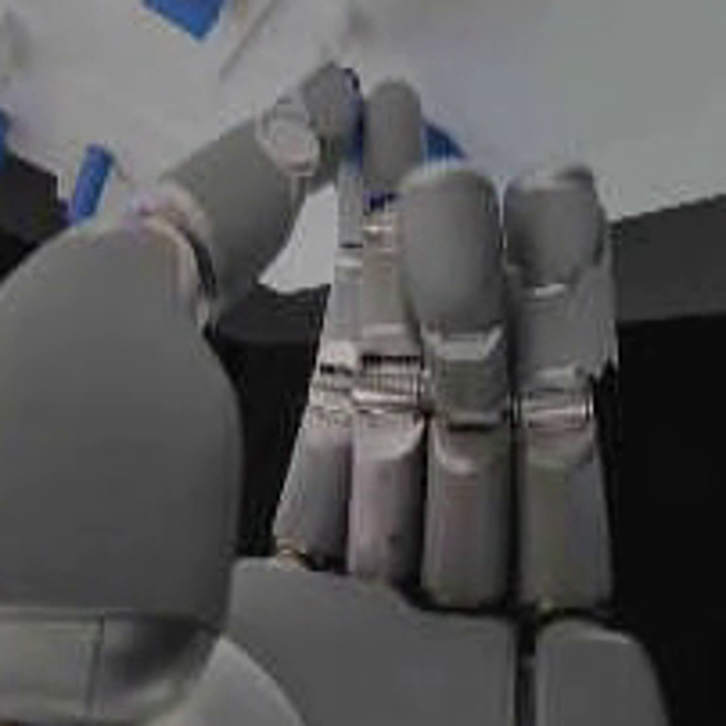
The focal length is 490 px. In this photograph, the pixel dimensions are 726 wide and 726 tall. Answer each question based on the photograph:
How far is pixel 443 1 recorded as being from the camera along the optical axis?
128mm

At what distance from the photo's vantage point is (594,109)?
5.97 inches

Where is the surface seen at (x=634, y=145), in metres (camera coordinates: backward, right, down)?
(-0.162, 0.104, -0.060)

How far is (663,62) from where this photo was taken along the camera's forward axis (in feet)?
0.41

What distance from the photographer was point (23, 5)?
145 millimetres

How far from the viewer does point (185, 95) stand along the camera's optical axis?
190 mm

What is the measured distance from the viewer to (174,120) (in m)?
0.21

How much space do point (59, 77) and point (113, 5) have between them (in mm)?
79

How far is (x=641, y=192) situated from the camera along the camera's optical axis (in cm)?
18.4

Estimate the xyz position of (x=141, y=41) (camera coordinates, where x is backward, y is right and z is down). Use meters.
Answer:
(-0.160, -0.085, -0.102)

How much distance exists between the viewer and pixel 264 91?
18.0 centimetres

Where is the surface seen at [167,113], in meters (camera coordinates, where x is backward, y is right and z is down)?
(-0.207, -0.092, -0.097)

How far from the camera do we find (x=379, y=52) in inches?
5.93

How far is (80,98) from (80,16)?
0.07 meters

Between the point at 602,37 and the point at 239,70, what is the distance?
0.13 m
